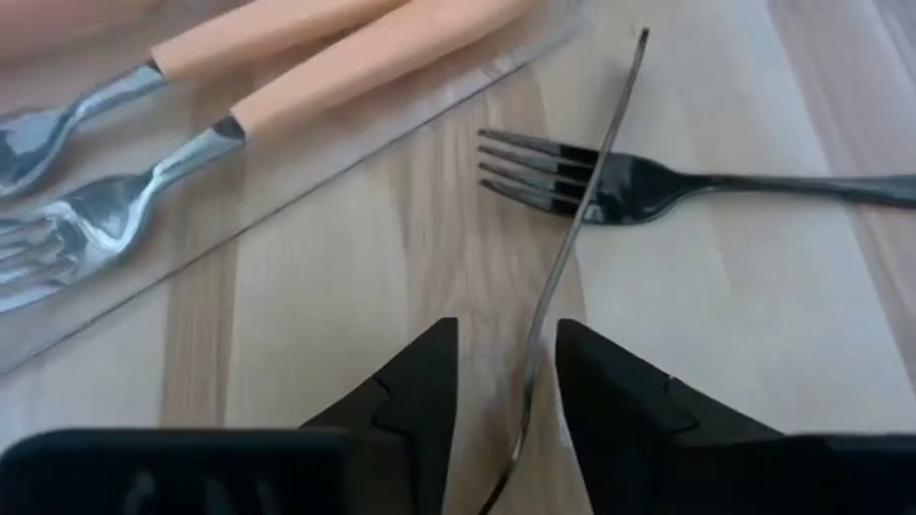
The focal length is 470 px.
Before approaching the dark fork seen at (640, 188), the arm must first move 40 mm right and 28 mm up.
For the fingertips to be even with the dark fork seen at (640, 188), the arm must advance 35 mm.
